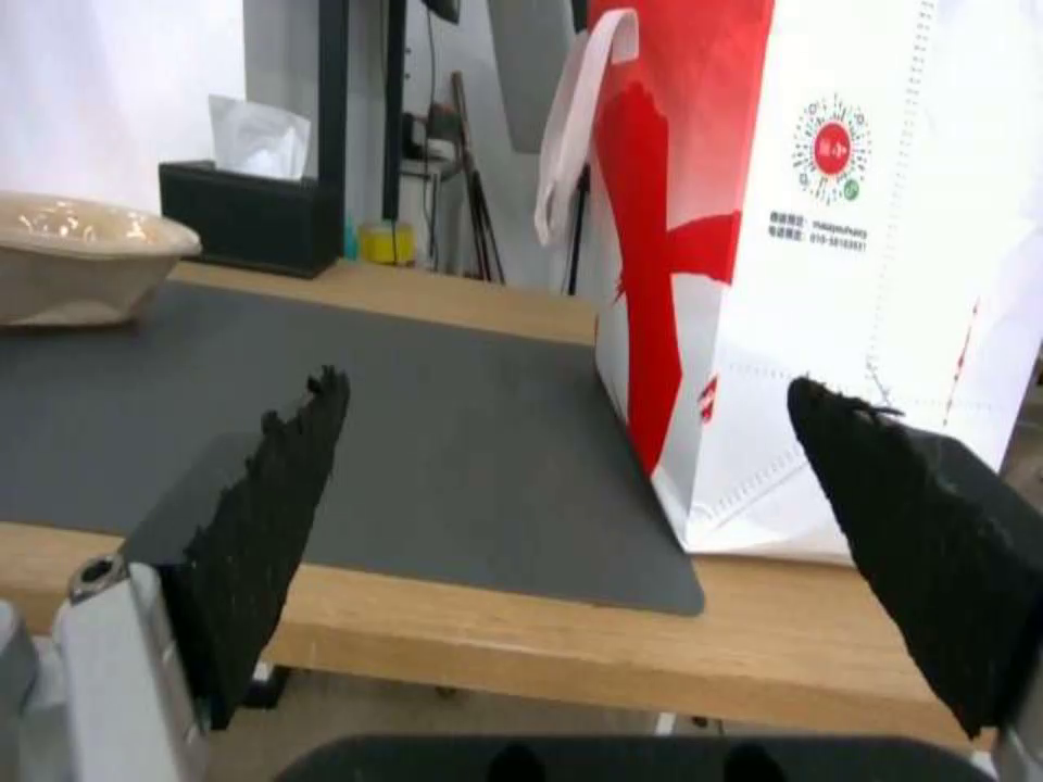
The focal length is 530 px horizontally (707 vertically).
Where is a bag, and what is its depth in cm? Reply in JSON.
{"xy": [827, 250], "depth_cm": 31.7}
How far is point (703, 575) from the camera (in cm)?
36.8
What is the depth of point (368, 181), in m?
1.45
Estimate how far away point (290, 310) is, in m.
0.63
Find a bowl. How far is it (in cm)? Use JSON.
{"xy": [77, 261], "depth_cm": 43.9}
